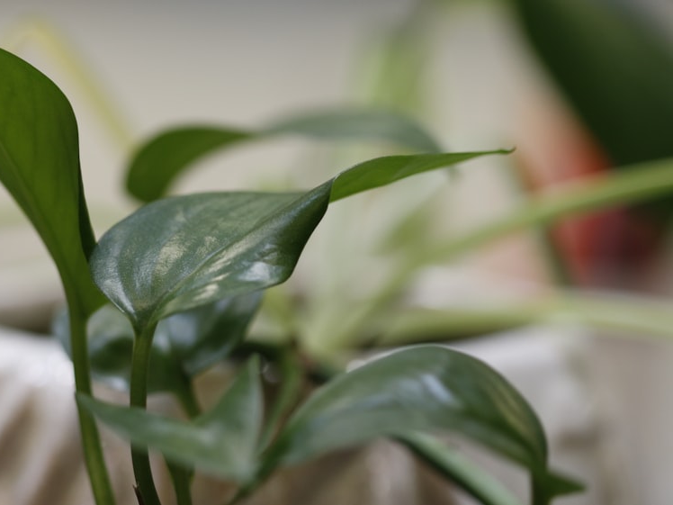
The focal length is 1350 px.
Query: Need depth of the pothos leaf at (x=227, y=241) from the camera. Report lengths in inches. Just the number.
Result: 10.0
